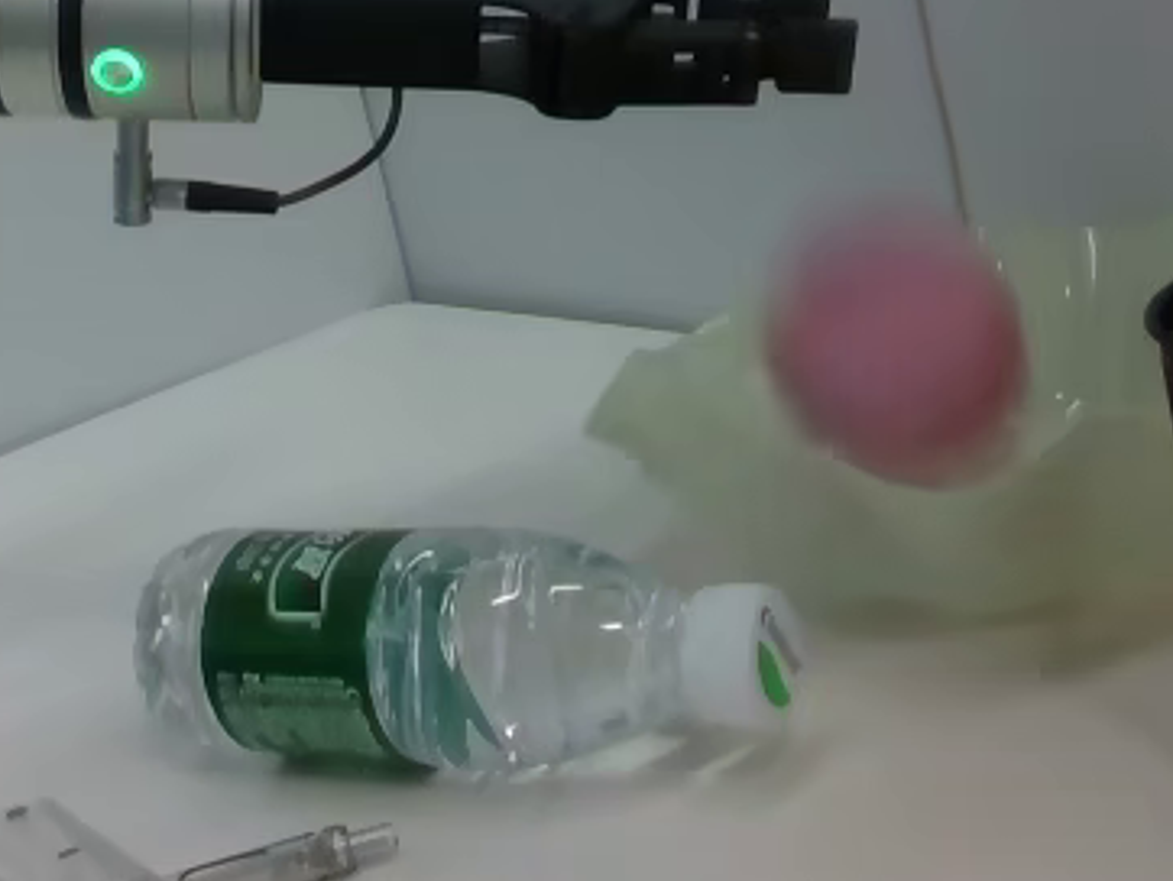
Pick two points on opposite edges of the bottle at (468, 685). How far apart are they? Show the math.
Physical span ≈ 5.9 cm
Edge pixels: (468, 529), (468, 772)
Apparent span = 772 - 529 = 243 px
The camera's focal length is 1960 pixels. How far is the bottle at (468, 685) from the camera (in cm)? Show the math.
Depth = focal length × physical span / apparent span = 1960 × 5.9 / 243 = 47.6 cm
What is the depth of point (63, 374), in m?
0.951
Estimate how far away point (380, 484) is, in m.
0.751
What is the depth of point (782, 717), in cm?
45.2
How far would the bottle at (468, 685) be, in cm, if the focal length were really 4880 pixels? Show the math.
Depth = focal length × physical span / apparent span = 4880 × 5.9 / 243 = 118.5 cm
